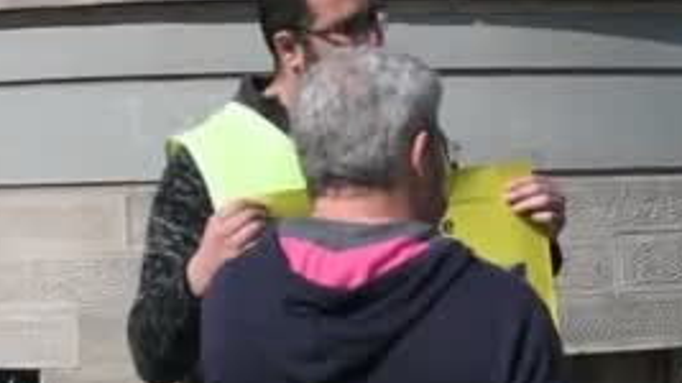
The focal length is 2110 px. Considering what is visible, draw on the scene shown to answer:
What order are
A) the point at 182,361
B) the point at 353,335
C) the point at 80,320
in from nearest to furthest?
the point at 353,335
the point at 182,361
the point at 80,320

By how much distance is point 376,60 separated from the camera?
2956mm

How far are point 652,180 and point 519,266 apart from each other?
5518 millimetres

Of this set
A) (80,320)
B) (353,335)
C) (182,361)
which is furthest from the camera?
(80,320)

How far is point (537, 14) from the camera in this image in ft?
28.9

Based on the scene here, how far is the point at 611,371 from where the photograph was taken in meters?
9.07

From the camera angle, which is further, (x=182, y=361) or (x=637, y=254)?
(x=637, y=254)

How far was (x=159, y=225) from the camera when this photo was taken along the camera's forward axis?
11.9ft

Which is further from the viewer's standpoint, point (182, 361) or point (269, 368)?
point (182, 361)

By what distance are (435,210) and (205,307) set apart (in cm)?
36

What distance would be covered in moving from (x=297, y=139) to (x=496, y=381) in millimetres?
466

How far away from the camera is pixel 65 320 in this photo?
868 cm

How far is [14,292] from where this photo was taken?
878cm

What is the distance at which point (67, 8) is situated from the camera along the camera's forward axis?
8.77 m

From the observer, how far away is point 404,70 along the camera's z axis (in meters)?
2.94

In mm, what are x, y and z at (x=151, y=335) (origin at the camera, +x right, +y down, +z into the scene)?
(-309, 237, 3496)

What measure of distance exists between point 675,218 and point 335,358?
6.32 meters

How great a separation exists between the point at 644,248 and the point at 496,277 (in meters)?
6.12

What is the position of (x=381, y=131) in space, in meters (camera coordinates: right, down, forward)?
(0.06, -0.08, 2.89)

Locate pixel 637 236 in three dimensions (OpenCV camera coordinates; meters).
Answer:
(1.25, 0.19, 8.87)

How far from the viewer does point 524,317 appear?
280 centimetres

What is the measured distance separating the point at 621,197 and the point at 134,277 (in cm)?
205

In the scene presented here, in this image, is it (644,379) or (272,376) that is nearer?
(272,376)
